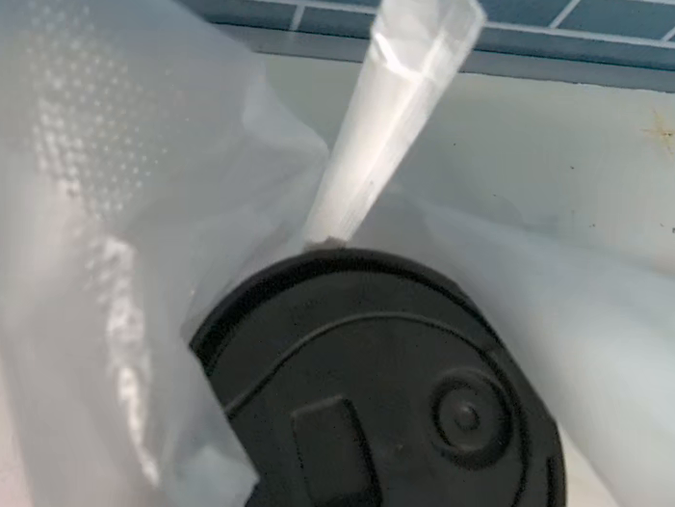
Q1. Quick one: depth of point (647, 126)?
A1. Roughly 0.499 m.

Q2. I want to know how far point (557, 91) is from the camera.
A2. Roughly 0.488 m.

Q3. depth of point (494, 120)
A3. Roughly 0.463 m.

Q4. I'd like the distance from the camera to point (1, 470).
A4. Roughly 0.294 m.

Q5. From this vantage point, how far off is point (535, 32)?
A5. Roughly 0.492 m.

